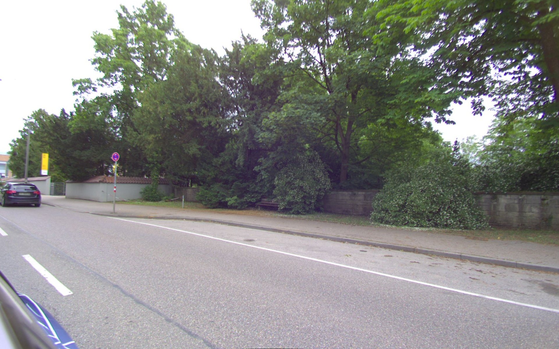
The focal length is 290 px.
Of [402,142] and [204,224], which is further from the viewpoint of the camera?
[402,142]

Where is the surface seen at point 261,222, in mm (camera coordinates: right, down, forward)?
(-581, 1961, 12076)

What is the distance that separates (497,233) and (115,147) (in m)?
27.8

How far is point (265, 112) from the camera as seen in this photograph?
1457 centimetres

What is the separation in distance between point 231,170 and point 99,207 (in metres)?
9.08

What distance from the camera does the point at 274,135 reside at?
42.0 feet

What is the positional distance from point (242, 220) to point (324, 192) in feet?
15.5

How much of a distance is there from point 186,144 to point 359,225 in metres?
10.7

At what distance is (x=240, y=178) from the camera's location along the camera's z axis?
17936 mm

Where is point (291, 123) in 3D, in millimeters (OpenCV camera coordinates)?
(670, -1969, 11756)

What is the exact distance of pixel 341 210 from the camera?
51.0ft

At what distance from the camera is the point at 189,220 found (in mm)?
12709

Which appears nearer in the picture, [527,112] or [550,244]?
[550,244]

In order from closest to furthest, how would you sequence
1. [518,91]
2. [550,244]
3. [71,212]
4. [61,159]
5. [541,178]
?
[550,244] < [541,178] < [518,91] < [71,212] < [61,159]

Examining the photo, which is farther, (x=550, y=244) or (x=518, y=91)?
(x=518, y=91)

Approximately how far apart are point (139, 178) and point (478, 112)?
82.1 ft

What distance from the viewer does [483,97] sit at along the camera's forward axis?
11.1 meters

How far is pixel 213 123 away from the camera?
51.4 ft

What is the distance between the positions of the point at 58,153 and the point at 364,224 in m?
25.8

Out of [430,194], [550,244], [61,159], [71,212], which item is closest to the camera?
[550,244]

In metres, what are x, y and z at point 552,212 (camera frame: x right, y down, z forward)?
(9.79, 1.34, 10.27)

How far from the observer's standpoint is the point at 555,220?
10172 millimetres

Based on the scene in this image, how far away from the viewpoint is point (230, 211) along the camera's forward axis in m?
16.6
